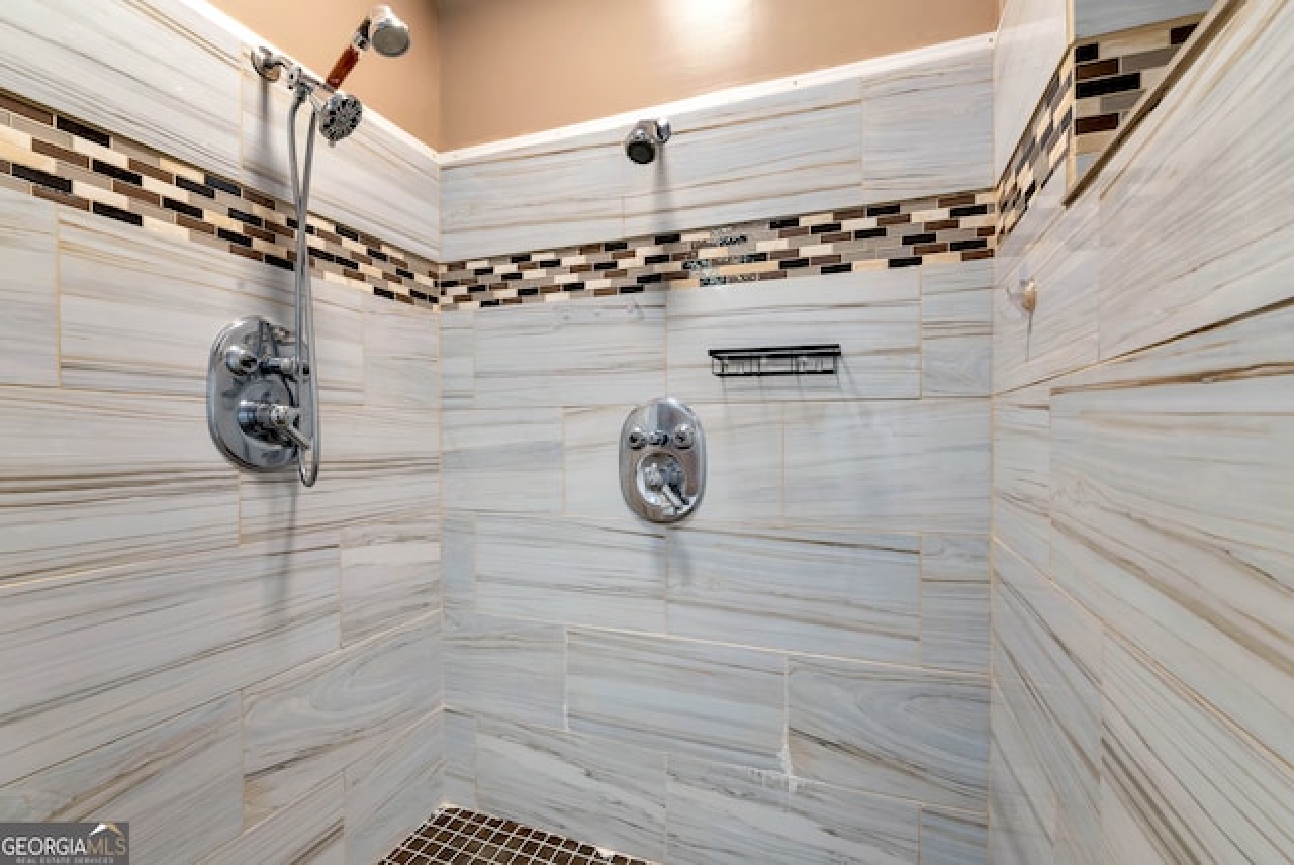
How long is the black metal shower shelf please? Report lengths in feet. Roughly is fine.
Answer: 1 ft
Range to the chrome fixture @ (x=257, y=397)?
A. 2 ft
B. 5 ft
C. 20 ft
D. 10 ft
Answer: B
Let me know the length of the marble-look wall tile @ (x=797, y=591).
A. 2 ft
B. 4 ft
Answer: A
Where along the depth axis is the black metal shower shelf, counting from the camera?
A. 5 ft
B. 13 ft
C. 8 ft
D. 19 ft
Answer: A
